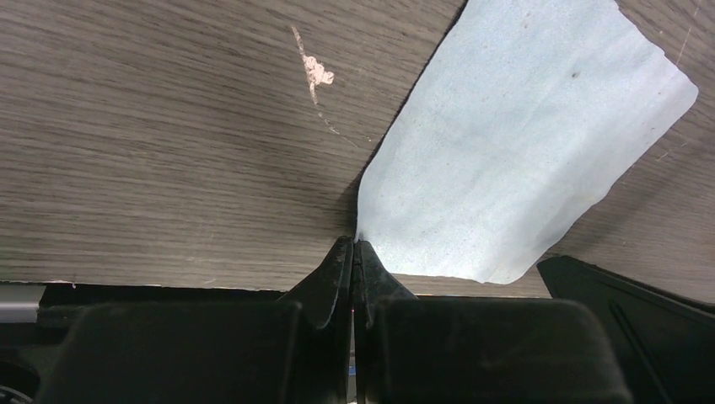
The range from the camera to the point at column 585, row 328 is 0.033 m.
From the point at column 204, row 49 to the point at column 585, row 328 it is 0.104 m.
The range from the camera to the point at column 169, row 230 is 0.130 m.
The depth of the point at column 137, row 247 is 0.130 m.
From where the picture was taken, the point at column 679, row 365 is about 0.158 m away.
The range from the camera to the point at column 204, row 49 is 0.097 m.
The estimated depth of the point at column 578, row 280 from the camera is 0.189 m.
